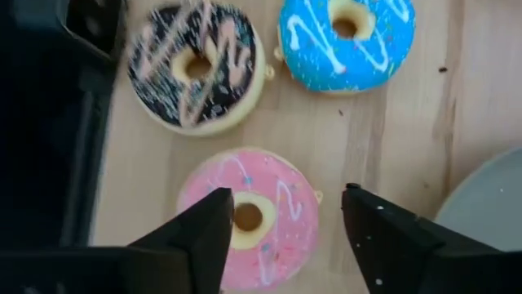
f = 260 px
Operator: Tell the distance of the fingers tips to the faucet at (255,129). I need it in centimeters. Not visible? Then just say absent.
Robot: absent
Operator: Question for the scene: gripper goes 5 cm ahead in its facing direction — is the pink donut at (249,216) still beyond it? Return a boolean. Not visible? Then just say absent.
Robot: false
